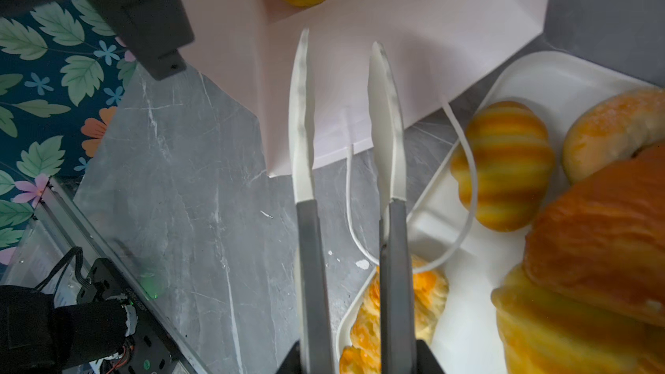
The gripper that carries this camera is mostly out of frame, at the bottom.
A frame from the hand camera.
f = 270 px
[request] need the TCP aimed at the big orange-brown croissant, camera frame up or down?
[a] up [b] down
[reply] [a] up
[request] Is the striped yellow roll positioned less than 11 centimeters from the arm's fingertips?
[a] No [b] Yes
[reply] [a] No
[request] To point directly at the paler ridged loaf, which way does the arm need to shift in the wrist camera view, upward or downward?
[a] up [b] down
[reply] [b] down
